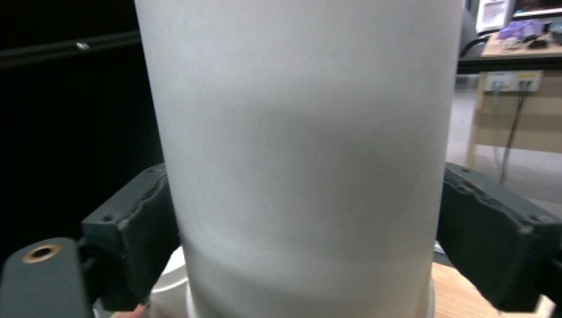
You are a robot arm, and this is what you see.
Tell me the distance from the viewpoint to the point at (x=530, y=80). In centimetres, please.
Looks like 113.7 centimetres.
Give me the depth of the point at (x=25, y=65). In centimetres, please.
Somewhere near 76.8 centimetres.
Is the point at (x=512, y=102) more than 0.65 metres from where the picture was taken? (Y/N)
Y
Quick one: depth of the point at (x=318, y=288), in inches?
2.7 inches from the camera.
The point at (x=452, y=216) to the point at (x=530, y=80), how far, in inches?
Close to 57.6 inches.
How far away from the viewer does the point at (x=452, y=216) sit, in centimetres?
7.6 centimetres, roughly.
